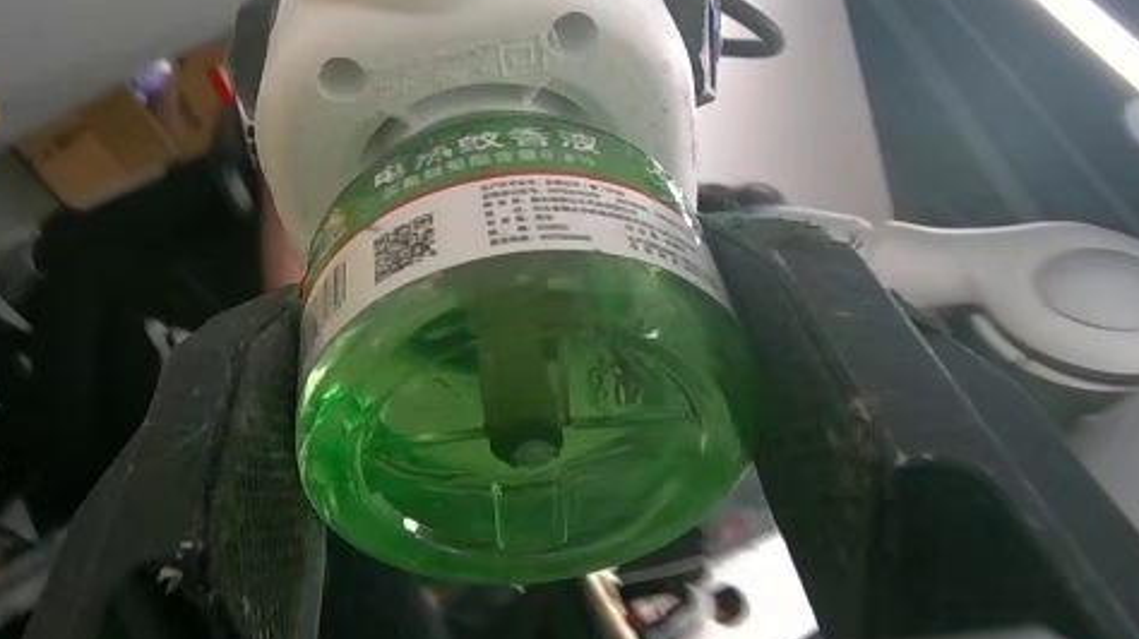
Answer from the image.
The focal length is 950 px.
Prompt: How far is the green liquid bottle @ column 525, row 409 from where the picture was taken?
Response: ~0.083 m

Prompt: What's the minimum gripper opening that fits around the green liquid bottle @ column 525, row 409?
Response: ~0.038 m

